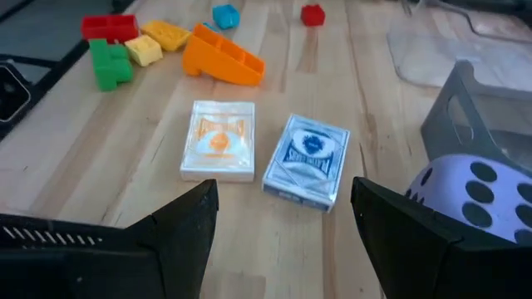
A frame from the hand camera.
Q1. From the camera's perspective, if the gripper moves sideways to knock the orange card pack at (218, 139) aside, is the gripper side farthest from the orange card pack at (218, 139) its left or right?
A1. right

Q2. After trading the spots of the blue card pack at (307, 158) and the orange card pack at (218, 139), which way would the blue card pack at (307, 158) have moved in the picture, left or right?
A2. left

